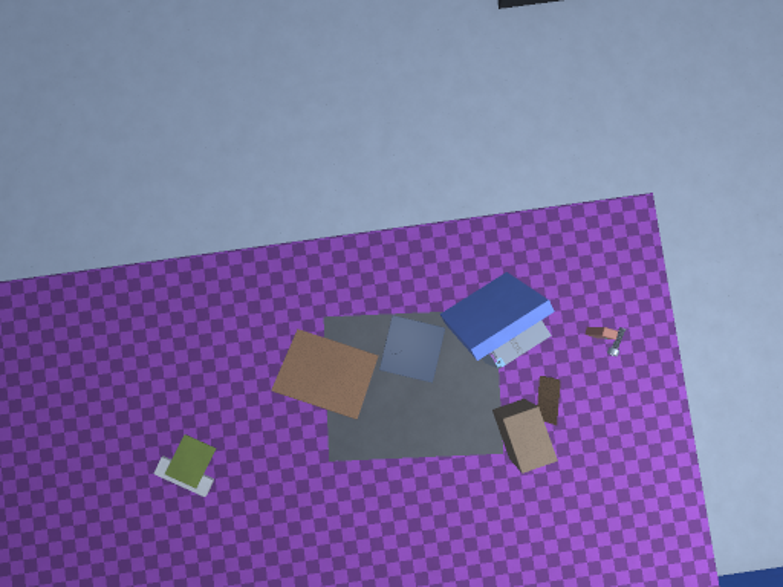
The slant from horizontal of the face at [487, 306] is 63°.
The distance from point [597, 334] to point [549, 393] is 13.6 centimetres.
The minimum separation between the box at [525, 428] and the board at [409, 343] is 12.3 centimetres.
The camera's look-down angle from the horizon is 87°.
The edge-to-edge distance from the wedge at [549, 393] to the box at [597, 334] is 10.2 centimetres.
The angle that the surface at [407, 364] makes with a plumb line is 90°.
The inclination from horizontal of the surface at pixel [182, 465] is 9°.
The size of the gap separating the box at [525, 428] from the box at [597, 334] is 16.6 centimetres.
